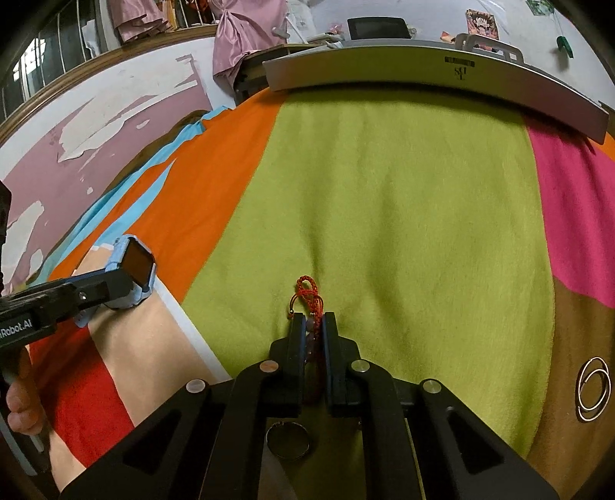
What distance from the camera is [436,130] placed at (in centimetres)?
12.7

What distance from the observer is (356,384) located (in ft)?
0.215

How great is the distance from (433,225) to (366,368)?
0.290 feet

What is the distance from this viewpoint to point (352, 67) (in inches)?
5.68

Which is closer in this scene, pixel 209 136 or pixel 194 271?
pixel 194 271

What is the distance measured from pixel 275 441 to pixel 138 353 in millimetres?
96

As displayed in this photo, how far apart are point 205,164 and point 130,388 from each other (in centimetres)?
19.3

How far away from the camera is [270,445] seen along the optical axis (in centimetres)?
8.1

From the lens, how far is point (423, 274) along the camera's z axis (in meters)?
0.112

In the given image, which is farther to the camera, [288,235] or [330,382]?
[288,235]

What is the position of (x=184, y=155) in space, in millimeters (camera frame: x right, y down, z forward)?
(-165, -136, 257)

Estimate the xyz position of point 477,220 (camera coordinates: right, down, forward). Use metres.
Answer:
(0.094, -0.022, 0.107)

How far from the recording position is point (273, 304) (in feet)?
0.407

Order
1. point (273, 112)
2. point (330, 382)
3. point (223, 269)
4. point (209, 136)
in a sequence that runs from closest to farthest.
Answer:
point (330, 382)
point (223, 269)
point (273, 112)
point (209, 136)

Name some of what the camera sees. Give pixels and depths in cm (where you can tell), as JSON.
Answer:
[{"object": "red cord bracelet", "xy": [307, 292]}, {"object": "long silver case", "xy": [423, 75], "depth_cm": 12.4}, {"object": "thin ring", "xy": [288, 440]}]

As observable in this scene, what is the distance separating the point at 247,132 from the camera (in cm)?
19.2

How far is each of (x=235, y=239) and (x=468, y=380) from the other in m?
0.156

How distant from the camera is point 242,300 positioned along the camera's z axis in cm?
12.7
